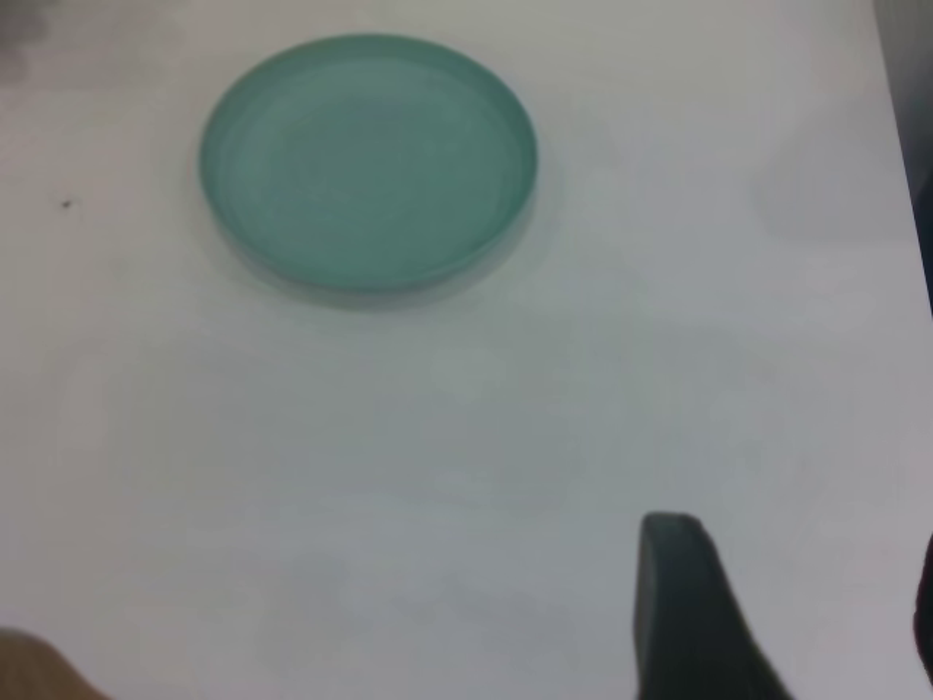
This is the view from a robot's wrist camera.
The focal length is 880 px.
Width of the green plate please. (in millimeters) -> Side to side, the width of the green plate is about 204 millimeters.
Looking at this photo, what's the depth of the green plate (millimeters)? -> From where the picture was taken, the green plate is about 559 millimeters away.
